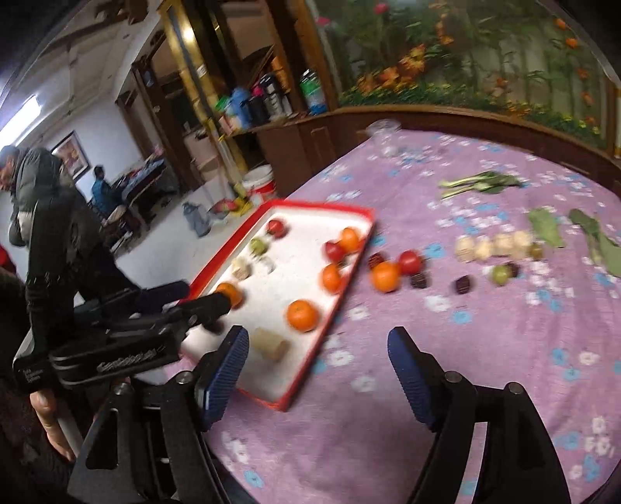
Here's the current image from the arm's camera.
How much does the pale cylindrical chunk located at (266, 342) measure along its longest side?
[a] 2.0 centimeters
[b] 0.4 centimeters
[c] 4.2 centimeters
[d] 0.9 centimeters
[c]
